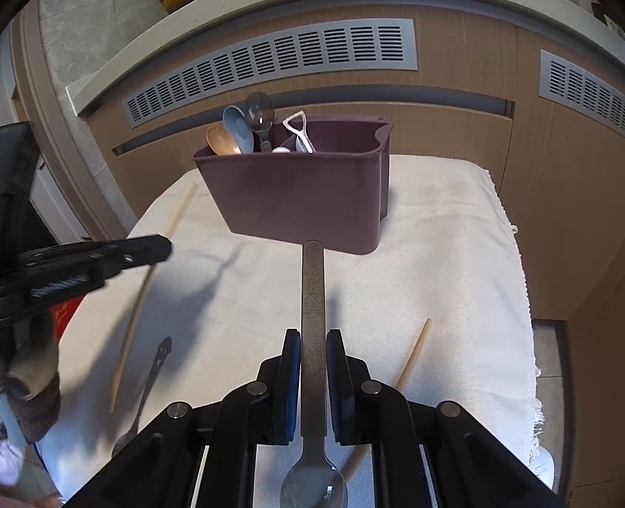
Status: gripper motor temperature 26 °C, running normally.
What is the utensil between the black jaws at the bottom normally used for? It is a spoon, normally used for eating, stirring or scooping food.
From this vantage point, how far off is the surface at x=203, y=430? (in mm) about 60 mm
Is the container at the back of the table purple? Yes, it is.
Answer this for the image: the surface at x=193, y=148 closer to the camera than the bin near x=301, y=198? no
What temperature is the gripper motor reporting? 26 °C
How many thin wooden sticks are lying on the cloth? Two
